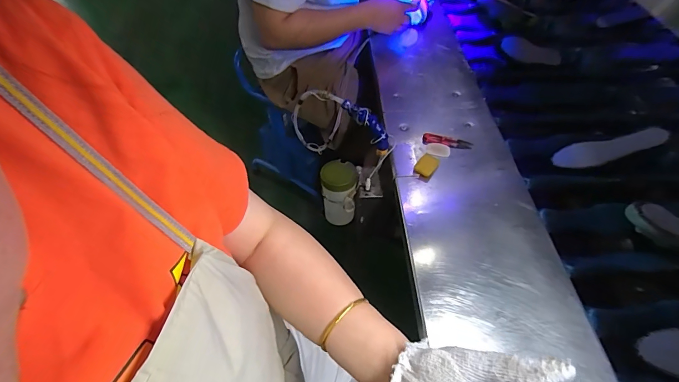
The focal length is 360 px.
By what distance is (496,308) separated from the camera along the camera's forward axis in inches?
20.71

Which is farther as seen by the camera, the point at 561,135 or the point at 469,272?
the point at 561,135

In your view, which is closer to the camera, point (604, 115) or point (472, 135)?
point (472, 135)

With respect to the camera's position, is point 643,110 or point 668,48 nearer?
point 643,110

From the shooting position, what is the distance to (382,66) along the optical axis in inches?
38.92

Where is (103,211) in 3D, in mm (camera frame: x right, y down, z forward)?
(-119, 10, 182)

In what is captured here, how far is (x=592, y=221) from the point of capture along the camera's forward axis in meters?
0.70

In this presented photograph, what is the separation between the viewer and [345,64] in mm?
1086

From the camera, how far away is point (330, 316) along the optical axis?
1.068 ft

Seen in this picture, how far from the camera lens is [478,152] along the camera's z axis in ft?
2.40

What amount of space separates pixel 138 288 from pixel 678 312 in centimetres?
72.6

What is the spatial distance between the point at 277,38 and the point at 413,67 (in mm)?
355

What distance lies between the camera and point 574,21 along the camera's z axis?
45.87 inches

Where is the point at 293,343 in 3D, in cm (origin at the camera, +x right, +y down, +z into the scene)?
(-5.5, 18.4, 43.7)

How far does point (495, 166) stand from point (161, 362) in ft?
2.20

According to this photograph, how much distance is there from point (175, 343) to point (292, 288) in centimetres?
16.2

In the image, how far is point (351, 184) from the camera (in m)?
0.75

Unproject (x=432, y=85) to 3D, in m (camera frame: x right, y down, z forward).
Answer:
(0.228, -0.257, 0.887)

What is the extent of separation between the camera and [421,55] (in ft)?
3.21

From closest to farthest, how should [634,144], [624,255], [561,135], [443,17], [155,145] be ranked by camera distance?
[155,145] → [624,255] → [634,144] → [561,135] → [443,17]

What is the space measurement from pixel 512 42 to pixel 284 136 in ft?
2.67

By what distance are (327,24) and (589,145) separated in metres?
0.66

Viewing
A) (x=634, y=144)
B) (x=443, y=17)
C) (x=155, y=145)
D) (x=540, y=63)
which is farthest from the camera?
(x=443, y=17)
